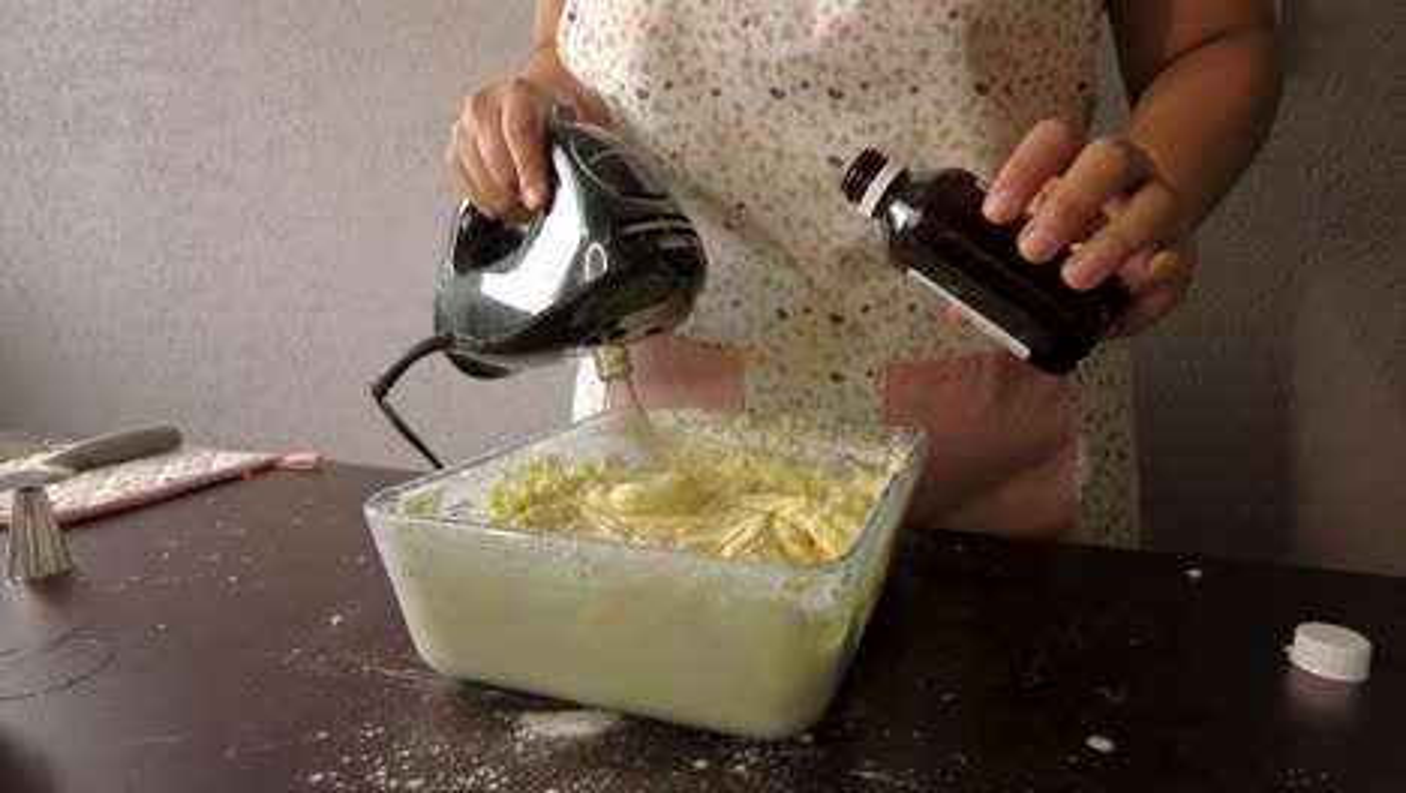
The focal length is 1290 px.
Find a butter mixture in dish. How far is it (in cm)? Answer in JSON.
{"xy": [701, 500], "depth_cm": 64.7}
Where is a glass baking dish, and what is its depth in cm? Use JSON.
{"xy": [638, 587], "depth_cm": 52.9}
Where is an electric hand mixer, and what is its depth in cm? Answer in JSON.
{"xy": [563, 271], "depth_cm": 62.1}
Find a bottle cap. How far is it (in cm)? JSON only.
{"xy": [1332, 653], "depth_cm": 58.1}
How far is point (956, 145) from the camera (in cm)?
72.9
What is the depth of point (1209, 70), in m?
0.73
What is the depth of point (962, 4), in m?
0.71
